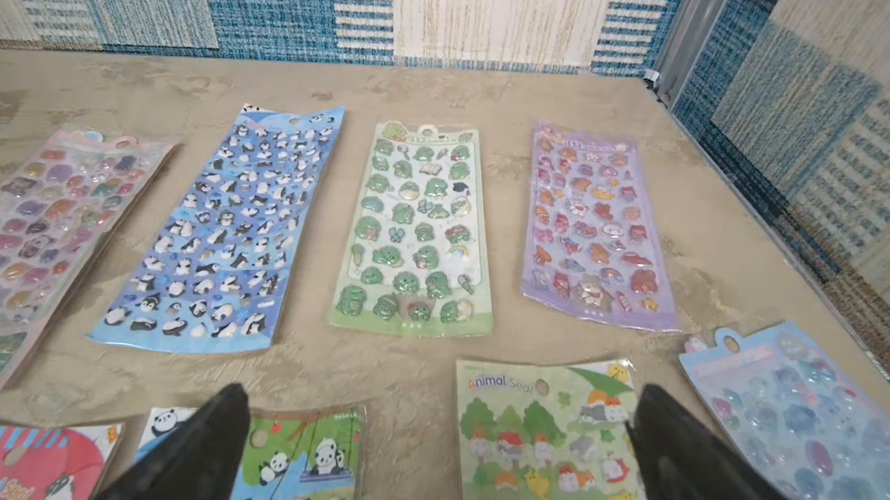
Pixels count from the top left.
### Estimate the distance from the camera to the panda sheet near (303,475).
approximately 177 mm

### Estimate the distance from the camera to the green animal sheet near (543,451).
approximately 192 mm

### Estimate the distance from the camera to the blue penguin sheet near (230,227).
approximately 275 mm

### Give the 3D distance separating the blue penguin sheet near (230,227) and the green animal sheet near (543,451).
approximately 235 mm

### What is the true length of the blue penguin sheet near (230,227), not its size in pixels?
approximately 228 mm

